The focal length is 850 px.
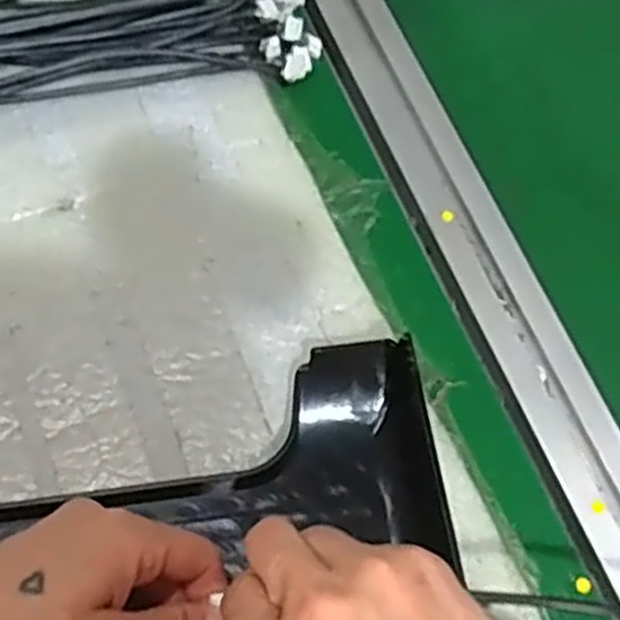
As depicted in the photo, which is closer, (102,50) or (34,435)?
(34,435)

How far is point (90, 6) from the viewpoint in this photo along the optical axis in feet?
1.614

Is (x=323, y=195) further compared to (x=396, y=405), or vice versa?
(x=323, y=195)

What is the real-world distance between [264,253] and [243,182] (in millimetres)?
46

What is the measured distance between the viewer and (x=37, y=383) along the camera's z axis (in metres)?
0.393

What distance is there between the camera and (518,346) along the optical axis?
1.421ft

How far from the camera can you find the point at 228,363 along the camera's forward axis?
0.402 metres

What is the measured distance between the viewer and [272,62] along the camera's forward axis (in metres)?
0.480

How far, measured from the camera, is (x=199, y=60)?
1.580 ft

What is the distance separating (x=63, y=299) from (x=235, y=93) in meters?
0.155

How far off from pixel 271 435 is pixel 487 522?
0.345 ft

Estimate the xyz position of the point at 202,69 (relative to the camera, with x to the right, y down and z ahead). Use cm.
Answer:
(-6.0, -13.4, 48.2)

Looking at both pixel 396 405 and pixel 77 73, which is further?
pixel 77 73

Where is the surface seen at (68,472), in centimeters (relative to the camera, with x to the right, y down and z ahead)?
(-10.9, 7.4, 37.7)

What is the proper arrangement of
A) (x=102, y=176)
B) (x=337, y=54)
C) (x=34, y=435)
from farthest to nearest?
1. (x=337, y=54)
2. (x=102, y=176)
3. (x=34, y=435)

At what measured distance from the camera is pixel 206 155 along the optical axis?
457mm

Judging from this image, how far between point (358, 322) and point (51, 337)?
148 mm

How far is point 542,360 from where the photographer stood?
1.412 ft

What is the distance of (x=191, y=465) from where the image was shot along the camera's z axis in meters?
0.380

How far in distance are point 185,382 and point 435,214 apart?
16.4 centimetres

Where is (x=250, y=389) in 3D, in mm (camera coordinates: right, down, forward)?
(-28, 38, 397)

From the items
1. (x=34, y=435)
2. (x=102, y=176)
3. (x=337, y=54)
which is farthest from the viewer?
(x=337, y=54)

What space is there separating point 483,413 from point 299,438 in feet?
0.312
